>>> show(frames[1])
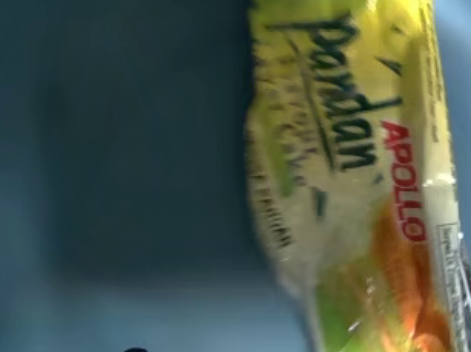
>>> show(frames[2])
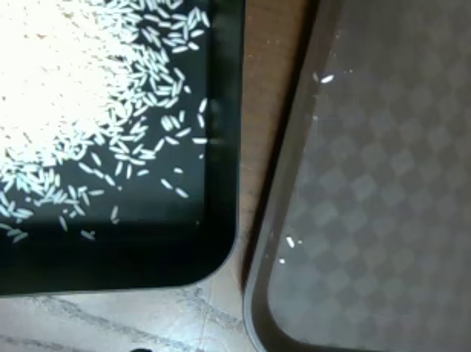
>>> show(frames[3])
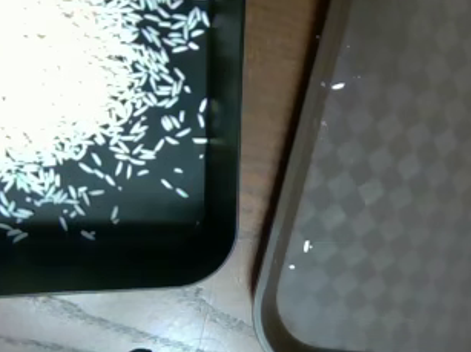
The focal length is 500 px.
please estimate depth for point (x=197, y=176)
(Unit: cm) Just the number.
24.5
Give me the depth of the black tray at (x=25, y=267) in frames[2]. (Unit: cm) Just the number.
22.9
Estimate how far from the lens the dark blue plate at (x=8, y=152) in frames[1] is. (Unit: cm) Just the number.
12.5
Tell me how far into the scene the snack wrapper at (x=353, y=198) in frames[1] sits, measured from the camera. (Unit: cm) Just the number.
11.7
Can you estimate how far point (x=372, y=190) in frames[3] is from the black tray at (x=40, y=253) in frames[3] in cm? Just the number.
16.3
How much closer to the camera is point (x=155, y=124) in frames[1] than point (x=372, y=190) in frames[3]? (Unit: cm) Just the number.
12.4
